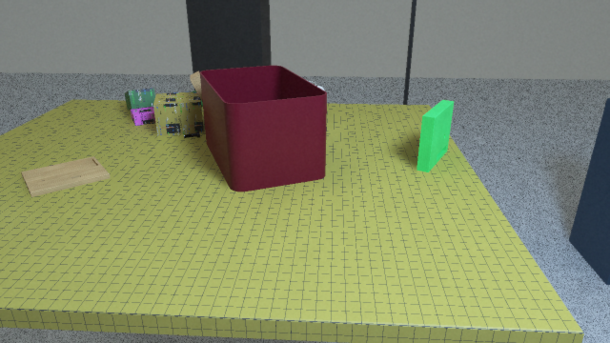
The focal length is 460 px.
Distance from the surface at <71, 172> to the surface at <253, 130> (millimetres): 349 millimeters
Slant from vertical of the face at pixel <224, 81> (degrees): 0 deg
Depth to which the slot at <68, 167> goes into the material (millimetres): 6 millimeters
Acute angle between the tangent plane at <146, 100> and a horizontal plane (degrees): 74 deg
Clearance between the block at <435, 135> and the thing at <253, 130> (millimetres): 169 millimeters
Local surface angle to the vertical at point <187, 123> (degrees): 0 deg
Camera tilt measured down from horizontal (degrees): 24 deg
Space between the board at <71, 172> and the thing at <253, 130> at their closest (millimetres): 189 millimeters
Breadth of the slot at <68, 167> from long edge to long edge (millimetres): 46 millimeters
